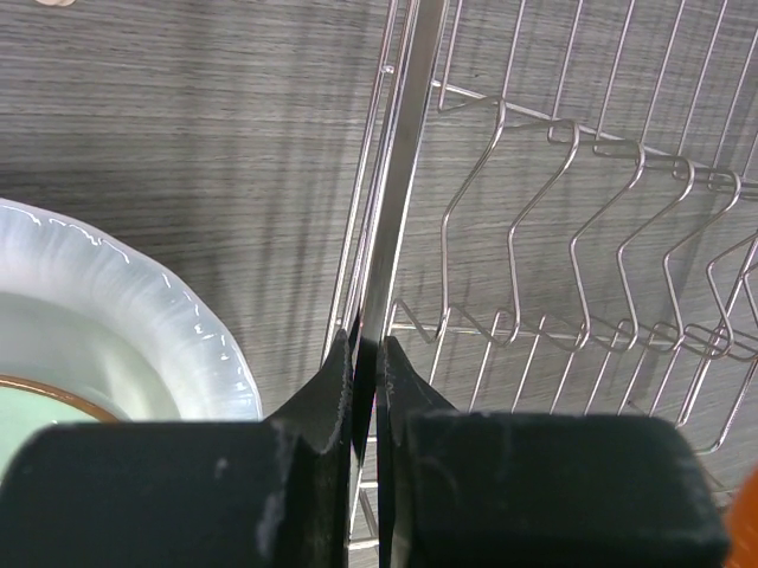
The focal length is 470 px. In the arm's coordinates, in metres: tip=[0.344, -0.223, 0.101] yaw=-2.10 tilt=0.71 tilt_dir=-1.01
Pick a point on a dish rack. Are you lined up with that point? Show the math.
Dish rack: pixel (583, 260)
Where the gripper would land if lowered vertically: (306, 281)
Offset right in the image ≈ 0.173 m
Offset up in the image ≈ -0.003 m
Image right, in the arm's axes = (cos(yaw), sin(yaw)) = (cos(-2.10), sin(-2.10)) = (-0.505, -0.863)
Image up, in the arm's axes = (-sin(yaw), cos(yaw)) = (0.863, -0.505)
Move = offset right × image right + offset up × image up = 0.173 × (-0.505, -0.863) + (-0.003) × (0.863, -0.505) = (-0.090, -0.148) m
Target = tip + move = (0.344, -0.223) + (-0.090, -0.148) = (0.254, -0.371) m
Distance to move = √((-0.090)² + (-0.148)²) = 0.173 m
Lined up (within 0.02 m)? 0.173 ≥ 0.02, so no
